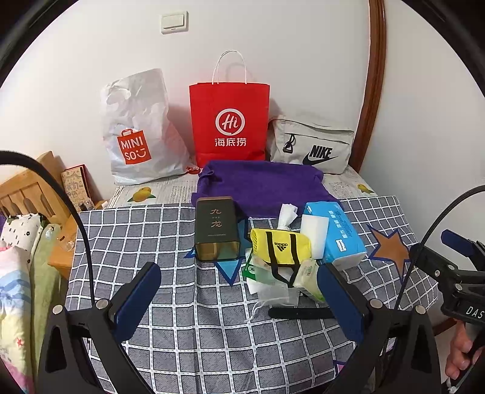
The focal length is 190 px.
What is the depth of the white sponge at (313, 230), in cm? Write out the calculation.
True size ≈ 6.8 cm
Edge pixels: (311, 252), (316, 215)
Size in the image = √((316 - 311)² + (252 - 215)²) = 37 px
Depth = focal length × true size / size in the image = 190 × 6.8 / 37 = 34.9 cm
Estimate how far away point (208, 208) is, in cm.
36.3
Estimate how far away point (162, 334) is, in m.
0.231
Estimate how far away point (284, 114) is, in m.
0.541
